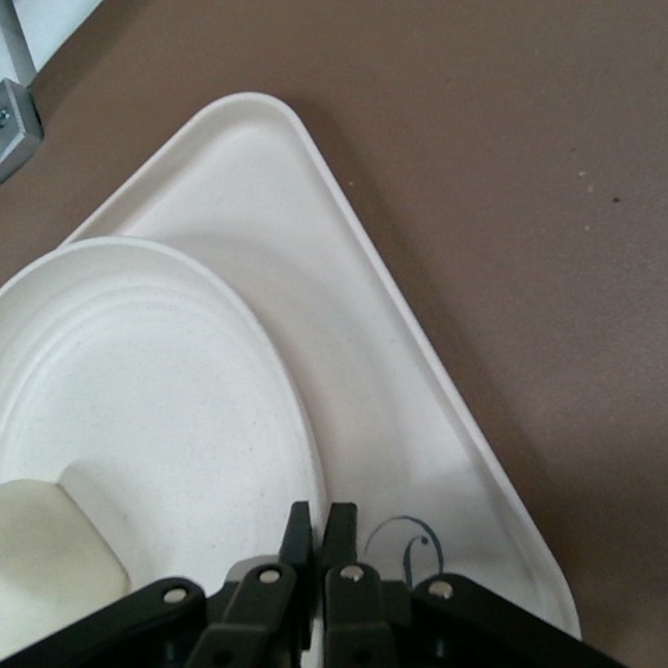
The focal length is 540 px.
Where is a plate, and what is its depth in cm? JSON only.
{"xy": [116, 376], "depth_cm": 19.9}
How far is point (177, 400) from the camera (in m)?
0.188
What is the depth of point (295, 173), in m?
0.187
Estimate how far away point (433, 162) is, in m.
0.169
